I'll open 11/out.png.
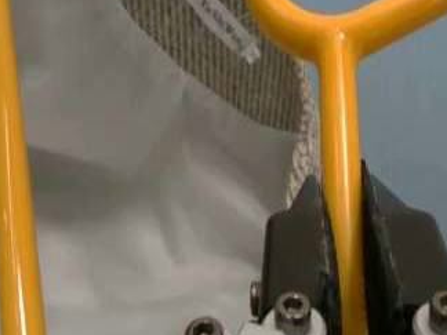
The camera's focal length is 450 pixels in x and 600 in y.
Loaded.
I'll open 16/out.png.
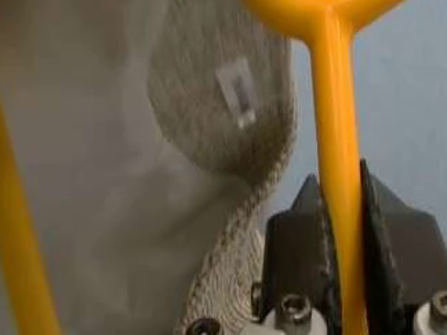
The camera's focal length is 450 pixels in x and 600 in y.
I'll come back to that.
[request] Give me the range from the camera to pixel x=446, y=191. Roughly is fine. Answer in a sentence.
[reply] The distance from the camera to pixel x=446, y=191 is 46 cm.
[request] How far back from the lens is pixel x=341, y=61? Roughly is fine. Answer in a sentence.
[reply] The depth of pixel x=341, y=61 is 13 cm.
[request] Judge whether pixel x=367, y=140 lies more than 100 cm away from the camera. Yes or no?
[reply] No.
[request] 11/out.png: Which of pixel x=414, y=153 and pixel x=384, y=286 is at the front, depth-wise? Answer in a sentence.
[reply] Measured from the camera, the closer of pixel x=414, y=153 and pixel x=384, y=286 is pixel x=384, y=286.
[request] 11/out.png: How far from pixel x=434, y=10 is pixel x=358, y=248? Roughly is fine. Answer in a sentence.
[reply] The distance from pixel x=358, y=248 to pixel x=434, y=10 is 6 cm.
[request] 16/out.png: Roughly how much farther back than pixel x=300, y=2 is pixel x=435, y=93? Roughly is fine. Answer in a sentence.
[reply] The range offset of pixel x=435, y=93 beyond pixel x=300, y=2 is 33 cm.
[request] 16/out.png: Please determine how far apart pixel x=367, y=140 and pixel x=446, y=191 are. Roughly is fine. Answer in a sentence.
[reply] distance from pixel x=367, y=140 to pixel x=446, y=191 is roughly 10 cm
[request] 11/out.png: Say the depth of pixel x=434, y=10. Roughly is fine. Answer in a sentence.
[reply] Pixel x=434, y=10 appears at a camera distance of 13 cm.
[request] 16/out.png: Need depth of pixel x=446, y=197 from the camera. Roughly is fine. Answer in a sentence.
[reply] Pixel x=446, y=197 is at a depth of 46 cm.
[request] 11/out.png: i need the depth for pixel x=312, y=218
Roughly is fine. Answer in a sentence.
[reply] The distance between the camera and pixel x=312, y=218 comes out to 11 cm.
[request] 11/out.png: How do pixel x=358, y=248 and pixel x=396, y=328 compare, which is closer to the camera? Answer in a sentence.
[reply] Of the two, pixel x=358, y=248 and pixel x=396, y=328, the one nearest the camera is pixel x=396, y=328.
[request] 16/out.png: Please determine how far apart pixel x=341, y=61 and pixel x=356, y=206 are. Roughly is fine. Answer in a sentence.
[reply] Measured in 3D, the distance from pixel x=341, y=61 to pixel x=356, y=206 is 3 cm.
